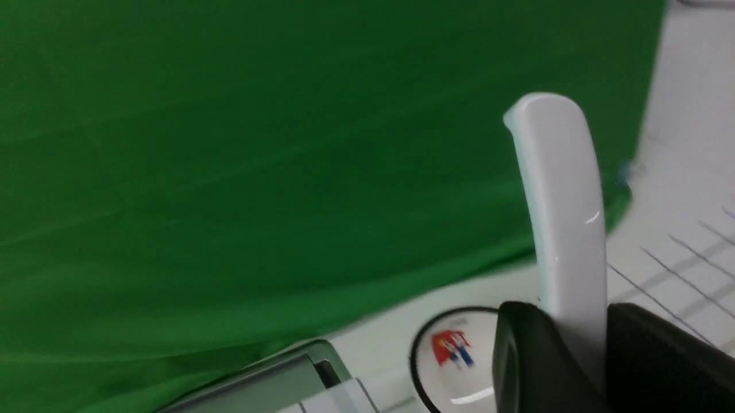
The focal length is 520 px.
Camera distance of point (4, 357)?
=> Approximately 11.7 inches.
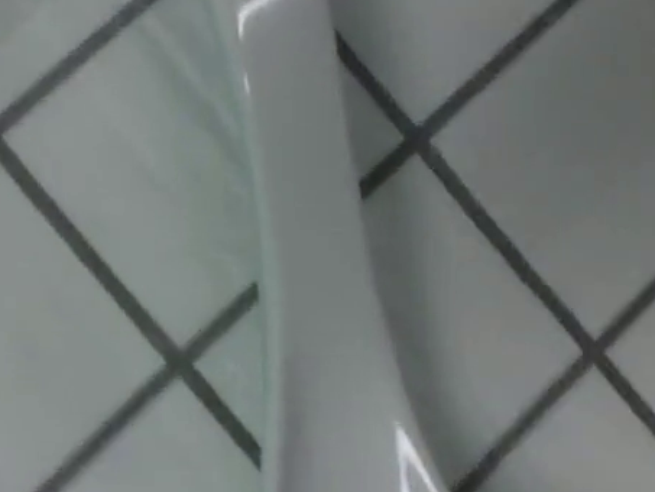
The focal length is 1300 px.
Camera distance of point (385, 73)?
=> Approximately 7.8 inches.
